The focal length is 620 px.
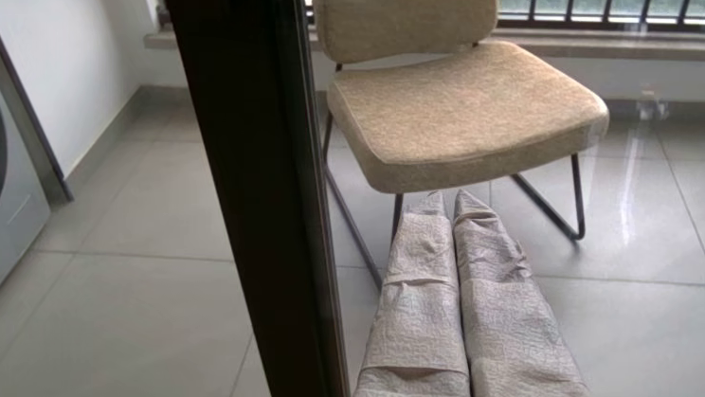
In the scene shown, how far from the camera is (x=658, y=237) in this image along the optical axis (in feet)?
5.326

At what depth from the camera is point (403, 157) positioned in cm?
134.5

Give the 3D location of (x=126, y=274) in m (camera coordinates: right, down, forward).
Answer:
(-0.600, 0.209, 1.699)

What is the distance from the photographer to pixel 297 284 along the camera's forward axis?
0.689 m

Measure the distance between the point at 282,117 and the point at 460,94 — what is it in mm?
1084

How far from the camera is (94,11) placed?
2.107m

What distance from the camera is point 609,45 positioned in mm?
1953

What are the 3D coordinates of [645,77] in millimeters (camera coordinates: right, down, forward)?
(968, -397, 2007)

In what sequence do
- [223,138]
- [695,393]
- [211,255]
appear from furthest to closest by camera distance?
[211,255] → [695,393] → [223,138]

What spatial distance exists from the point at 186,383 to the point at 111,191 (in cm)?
79.2

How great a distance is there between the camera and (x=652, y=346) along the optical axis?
4.469 feet

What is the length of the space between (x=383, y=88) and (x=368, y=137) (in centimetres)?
26.0

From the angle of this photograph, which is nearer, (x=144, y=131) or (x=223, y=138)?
(x=223, y=138)

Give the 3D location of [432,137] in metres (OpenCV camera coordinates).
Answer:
(0.185, -0.132, 1.408)

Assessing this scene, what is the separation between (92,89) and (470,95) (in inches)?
48.66

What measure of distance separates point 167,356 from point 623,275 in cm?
115.4

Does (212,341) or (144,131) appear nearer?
(212,341)

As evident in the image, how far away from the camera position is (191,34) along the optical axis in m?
0.527

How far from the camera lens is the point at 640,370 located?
4.321 ft

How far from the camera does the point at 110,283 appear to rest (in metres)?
1.679

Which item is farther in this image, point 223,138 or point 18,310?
point 18,310

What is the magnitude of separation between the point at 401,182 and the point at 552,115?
410 millimetres

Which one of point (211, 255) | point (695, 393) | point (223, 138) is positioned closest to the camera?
point (223, 138)
